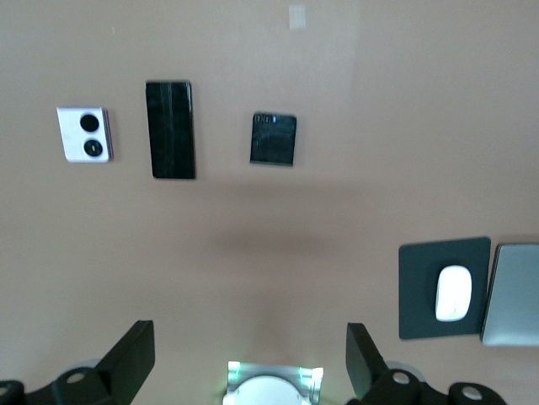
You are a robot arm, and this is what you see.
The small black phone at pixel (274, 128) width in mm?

My estimate is 67 mm.

